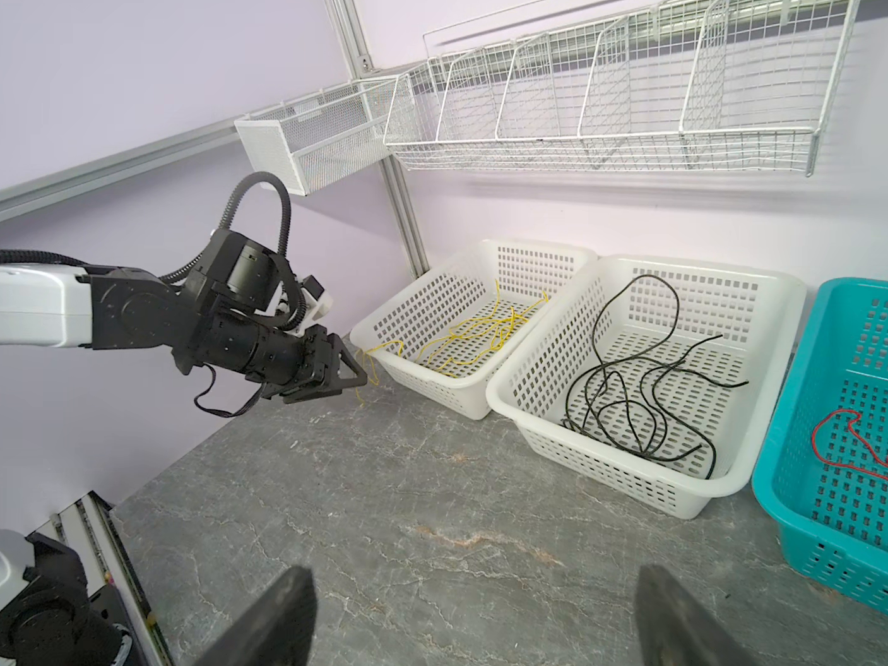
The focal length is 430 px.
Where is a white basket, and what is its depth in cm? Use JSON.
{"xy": [742, 302], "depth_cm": 56.7}
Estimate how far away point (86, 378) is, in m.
0.633
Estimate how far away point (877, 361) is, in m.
0.500
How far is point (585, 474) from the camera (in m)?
0.486
